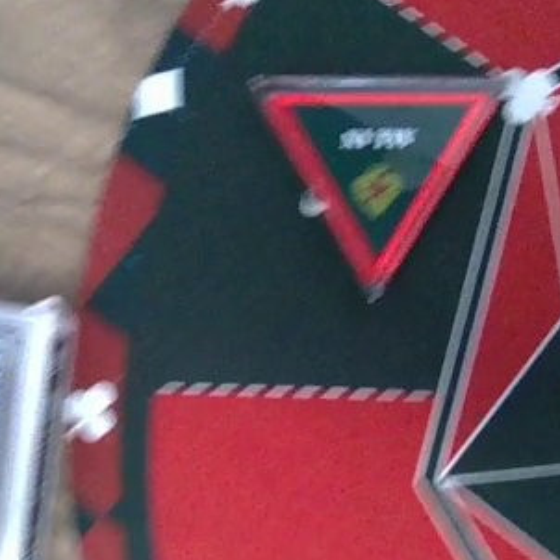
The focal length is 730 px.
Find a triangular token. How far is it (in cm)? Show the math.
Location: (379, 147)
Endpoints: (375, 78), (375, 295)
Size in pixels = 295 - 78 = 217 px
Real size ≈ 6.2 cm
Depth = focal length · real size / size in pixels = 730 · 6.2 / 217 = 20.9 cm
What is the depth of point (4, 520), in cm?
18.5
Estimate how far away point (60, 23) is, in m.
0.216
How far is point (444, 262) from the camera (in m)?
0.201
